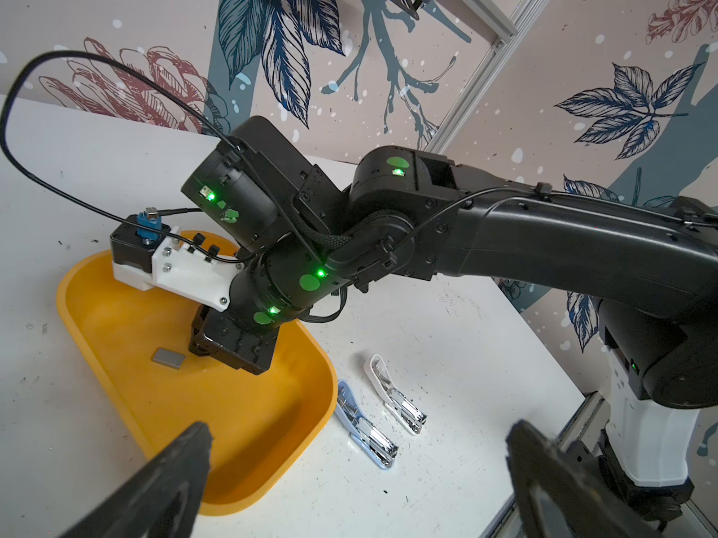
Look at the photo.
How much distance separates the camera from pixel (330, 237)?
18.8 cm
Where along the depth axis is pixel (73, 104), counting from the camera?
46.6 cm
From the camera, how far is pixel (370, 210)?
17.9 cm
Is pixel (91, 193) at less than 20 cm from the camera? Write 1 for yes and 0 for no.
0
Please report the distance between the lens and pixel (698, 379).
21.2 cm
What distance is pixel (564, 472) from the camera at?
7.3 cm
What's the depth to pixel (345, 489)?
31.9 cm
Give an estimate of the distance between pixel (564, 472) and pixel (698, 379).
23.3 cm
